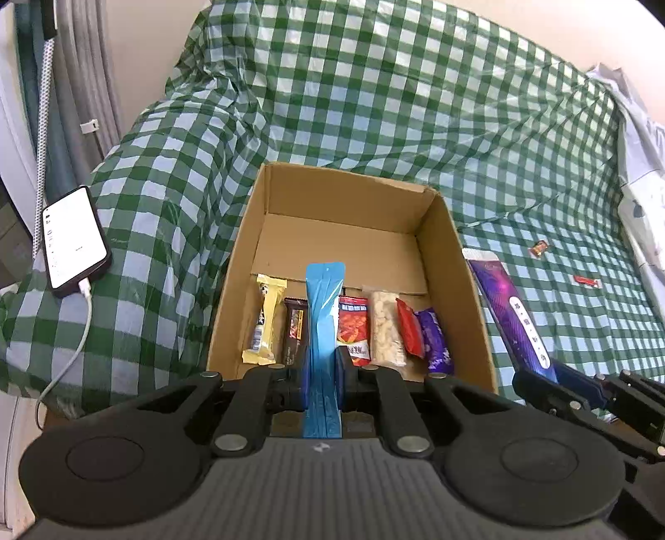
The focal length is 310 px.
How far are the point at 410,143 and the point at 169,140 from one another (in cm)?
47.0

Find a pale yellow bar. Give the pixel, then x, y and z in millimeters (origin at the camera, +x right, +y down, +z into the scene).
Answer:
[266,320], at (-65, 49, 348)

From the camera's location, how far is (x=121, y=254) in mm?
268

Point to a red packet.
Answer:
(353, 328)

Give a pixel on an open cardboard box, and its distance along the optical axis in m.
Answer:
(450, 277), 0.390 m

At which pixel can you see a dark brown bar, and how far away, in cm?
(296,332), 35.8 cm

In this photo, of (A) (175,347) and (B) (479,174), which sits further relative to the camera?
(B) (479,174)

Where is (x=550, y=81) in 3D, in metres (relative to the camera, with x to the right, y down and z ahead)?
(0.582, -0.505, 0.509)

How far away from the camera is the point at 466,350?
0.32 metres

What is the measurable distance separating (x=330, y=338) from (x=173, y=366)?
24.5 cm

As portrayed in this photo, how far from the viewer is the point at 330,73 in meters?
0.55

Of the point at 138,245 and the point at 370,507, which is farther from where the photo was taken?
the point at 138,245

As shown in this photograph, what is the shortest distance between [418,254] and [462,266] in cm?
12.8

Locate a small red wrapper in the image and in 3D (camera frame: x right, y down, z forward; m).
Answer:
[410,328], at (0.103, 0.061, 0.359)

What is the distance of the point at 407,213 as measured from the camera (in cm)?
48.0

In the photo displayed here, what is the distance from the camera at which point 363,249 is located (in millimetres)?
480

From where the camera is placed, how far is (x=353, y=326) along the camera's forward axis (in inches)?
14.95

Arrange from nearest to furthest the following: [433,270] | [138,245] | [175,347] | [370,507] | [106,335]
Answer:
[370,507] < [106,335] < [138,245] < [175,347] < [433,270]

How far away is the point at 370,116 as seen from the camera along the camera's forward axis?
60.1 centimetres

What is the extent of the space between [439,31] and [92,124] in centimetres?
81.8

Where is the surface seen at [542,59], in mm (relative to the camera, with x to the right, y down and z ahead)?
(551, -550, 480)

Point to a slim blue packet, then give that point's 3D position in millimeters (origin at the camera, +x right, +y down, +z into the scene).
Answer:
(323, 316), at (0, 19, 155)

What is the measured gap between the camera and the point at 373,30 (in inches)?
19.14
